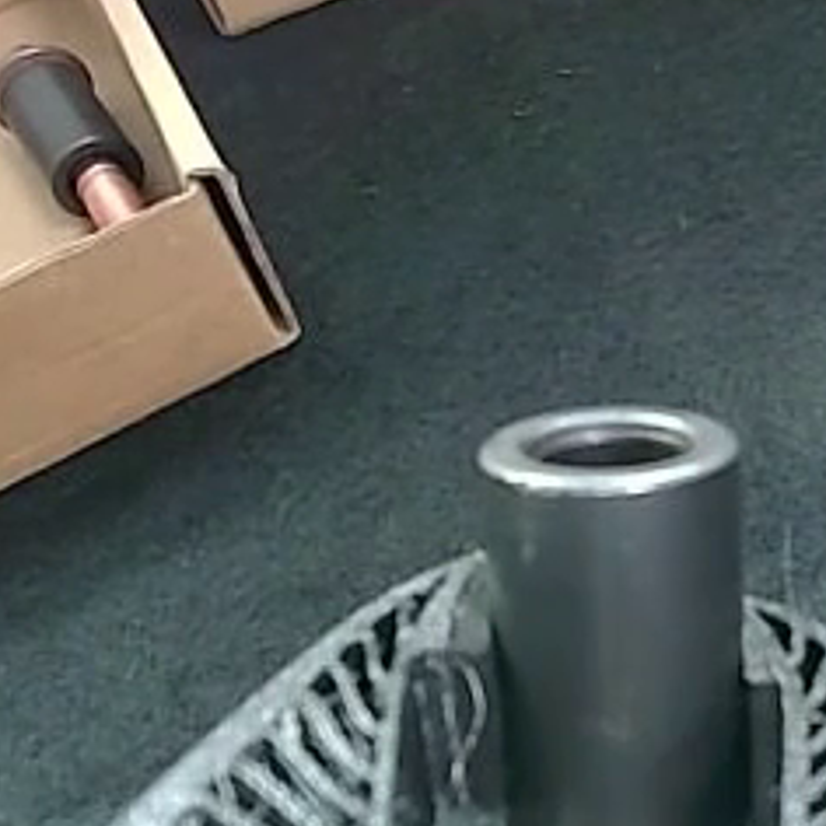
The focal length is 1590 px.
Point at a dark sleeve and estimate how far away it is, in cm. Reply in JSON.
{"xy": [617, 680], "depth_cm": 11.9}
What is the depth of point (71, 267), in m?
0.26
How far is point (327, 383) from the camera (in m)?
0.29
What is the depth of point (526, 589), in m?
0.12
